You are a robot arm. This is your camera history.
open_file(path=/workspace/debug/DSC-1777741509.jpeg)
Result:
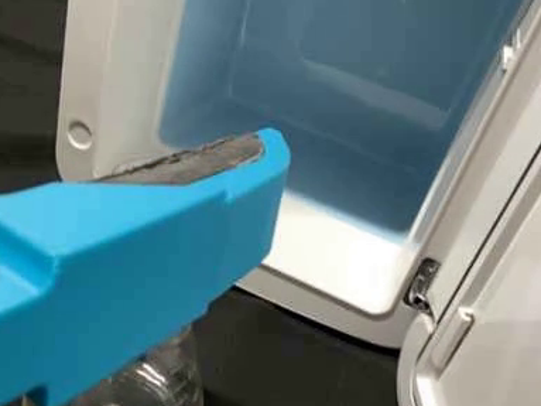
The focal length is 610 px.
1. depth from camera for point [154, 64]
41.8cm.
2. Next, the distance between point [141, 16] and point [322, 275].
19.5cm.
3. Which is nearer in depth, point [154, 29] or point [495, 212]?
Point [495, 212].
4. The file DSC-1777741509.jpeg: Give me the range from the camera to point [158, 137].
46.8cm.
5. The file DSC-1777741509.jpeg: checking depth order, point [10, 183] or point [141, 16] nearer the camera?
Point [141, 16].
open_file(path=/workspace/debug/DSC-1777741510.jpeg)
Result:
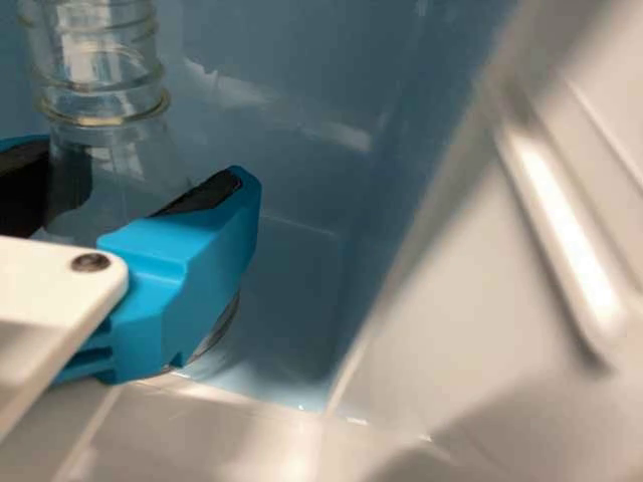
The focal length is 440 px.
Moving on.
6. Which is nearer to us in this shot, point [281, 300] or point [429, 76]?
Point [429, 76].
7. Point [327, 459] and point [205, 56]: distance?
20.6cm.
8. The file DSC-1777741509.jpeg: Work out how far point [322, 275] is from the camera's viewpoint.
39.0cm.
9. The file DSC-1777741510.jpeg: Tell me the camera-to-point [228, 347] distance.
21.4cm.
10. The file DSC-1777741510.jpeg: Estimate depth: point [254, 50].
23.2cm.
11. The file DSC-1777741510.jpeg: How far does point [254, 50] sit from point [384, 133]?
8.2cm.
